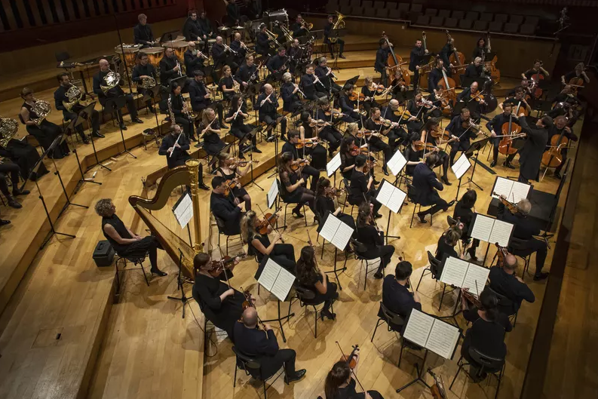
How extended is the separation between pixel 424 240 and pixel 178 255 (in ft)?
12.0

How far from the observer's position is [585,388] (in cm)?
497

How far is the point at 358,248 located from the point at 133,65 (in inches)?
304

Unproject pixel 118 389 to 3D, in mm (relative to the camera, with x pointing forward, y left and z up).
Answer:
(3992, 1716, -1811)

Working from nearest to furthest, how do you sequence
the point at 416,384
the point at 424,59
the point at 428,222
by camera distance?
1. the point at 416,384
2. the point at 428,222
3. the point at 424,59

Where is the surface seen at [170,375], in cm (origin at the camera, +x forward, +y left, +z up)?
(415, 127, -175)

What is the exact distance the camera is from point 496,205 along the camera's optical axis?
5873mm

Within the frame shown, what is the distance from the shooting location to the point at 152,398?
12.9 feet

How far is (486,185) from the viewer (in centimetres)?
790

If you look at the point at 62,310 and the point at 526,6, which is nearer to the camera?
the point at 62,310

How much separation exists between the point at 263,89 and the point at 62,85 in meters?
3.58

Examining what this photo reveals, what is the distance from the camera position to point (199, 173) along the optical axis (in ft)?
23.5

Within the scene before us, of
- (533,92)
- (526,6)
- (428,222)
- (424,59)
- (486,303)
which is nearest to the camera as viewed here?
(486,303)

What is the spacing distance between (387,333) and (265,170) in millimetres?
4313

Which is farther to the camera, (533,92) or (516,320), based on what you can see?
(533,92)

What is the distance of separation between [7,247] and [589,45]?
49.1 feet

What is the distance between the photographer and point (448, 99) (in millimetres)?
10002

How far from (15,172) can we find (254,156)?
156 inches

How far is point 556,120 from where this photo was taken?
24.5ft

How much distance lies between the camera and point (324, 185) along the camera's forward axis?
5.67 m

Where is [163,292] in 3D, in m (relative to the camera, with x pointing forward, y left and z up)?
(5.14, 1.67, -1.14)

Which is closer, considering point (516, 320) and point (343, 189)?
point (516, 320)

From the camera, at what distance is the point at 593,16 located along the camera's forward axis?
1235cm
